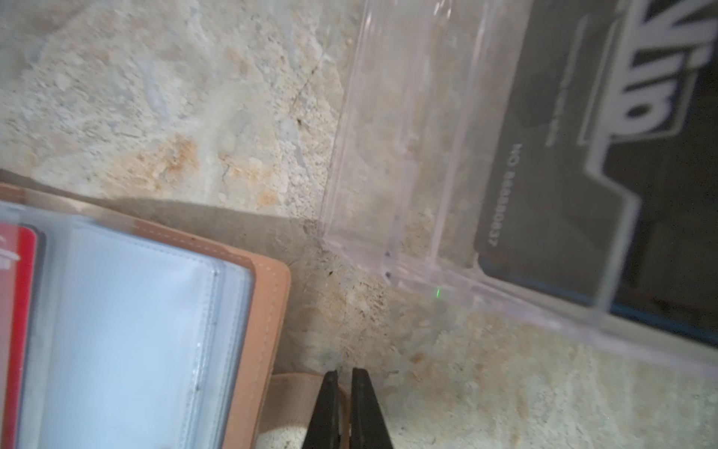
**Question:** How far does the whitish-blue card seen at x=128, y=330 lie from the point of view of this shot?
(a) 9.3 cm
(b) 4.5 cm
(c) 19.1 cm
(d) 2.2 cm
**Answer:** a

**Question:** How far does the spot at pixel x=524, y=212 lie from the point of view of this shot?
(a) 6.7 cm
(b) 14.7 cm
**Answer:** a

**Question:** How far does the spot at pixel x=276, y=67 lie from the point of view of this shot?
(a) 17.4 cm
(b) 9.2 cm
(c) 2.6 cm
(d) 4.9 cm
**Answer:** b

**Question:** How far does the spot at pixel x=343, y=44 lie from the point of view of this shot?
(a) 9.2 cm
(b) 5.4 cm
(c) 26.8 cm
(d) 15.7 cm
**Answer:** a

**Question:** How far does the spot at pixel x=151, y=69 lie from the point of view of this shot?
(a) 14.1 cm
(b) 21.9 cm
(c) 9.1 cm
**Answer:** c

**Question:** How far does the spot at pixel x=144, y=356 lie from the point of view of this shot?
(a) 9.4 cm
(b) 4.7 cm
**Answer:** a

